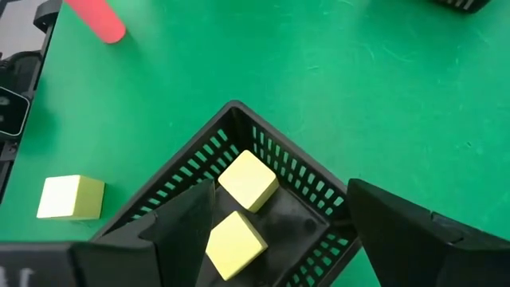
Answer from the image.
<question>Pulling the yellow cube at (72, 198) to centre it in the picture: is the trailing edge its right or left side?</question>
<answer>left</answer>
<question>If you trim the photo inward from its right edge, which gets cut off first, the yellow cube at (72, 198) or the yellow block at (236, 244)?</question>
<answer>the yellow block</answer>
